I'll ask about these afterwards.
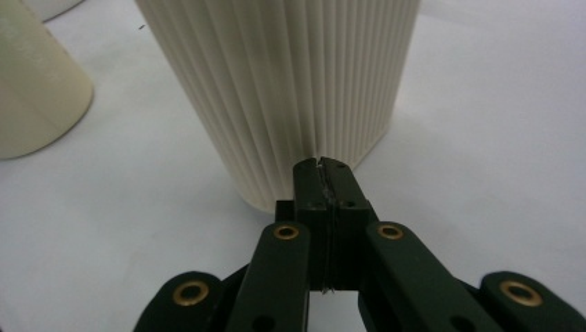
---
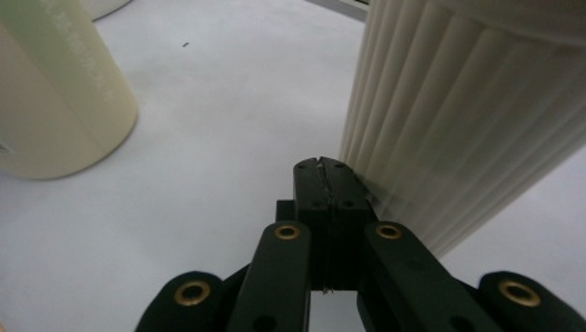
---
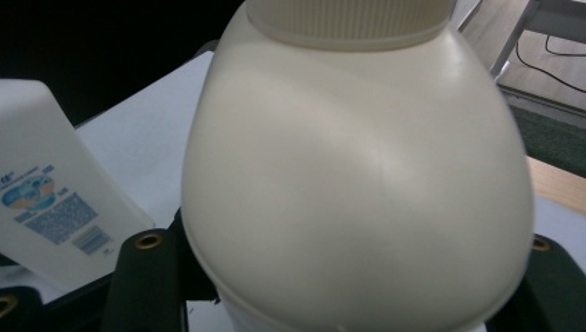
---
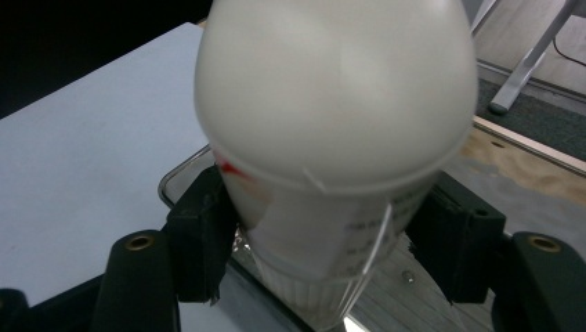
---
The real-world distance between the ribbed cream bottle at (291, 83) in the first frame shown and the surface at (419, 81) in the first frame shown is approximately 0.123 m.
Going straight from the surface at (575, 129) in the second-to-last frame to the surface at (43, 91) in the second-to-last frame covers 1.735 m.
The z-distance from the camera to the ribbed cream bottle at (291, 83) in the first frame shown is 0.086 m.
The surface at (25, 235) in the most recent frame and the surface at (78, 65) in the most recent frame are 1.066 m apart.
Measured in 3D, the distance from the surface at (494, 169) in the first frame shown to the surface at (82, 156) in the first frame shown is 0.223 m.
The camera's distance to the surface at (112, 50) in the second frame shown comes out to 0.231 m.
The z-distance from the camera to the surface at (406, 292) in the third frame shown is 0.059 m.
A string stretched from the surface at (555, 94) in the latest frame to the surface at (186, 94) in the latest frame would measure 1.515 m.
